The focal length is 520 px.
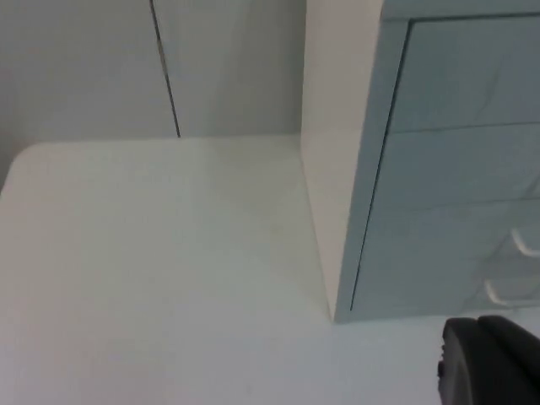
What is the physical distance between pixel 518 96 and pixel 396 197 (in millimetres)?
106

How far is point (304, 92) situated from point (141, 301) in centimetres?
31.6

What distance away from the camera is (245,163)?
686 millimetres

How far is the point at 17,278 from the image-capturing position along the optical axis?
1.868 ft

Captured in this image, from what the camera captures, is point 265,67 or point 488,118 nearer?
point 488,118

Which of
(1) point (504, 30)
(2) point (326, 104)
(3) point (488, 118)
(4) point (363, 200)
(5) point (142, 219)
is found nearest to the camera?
(1) point (504, 30)

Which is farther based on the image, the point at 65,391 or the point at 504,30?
the point at 65,391

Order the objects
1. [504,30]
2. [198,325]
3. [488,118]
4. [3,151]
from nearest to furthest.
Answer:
1. [504,30]
2. [488,118]
3. [198,325]
4. [3,151]

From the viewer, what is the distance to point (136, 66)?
626 millimetres

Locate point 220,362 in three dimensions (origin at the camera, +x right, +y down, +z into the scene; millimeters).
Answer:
(-51, 147, 506)

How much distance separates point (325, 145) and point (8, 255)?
1.241 ft

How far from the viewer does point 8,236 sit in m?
0.61

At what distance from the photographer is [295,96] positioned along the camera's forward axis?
0.68m

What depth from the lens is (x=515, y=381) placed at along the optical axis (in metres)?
0.09

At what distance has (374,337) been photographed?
52.0 centimetres

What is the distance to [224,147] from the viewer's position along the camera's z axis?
0.71m

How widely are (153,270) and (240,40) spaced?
28.4 centimetres

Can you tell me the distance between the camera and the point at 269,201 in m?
0.64

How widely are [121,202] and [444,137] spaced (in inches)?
16.73

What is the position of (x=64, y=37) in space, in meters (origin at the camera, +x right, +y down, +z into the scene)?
(-0.236, -0.198, 0.592)

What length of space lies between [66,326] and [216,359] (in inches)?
6.25

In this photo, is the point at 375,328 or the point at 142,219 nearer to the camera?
the point at 375,328

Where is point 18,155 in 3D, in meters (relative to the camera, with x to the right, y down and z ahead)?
(-0.342, -0.075, 0.699)
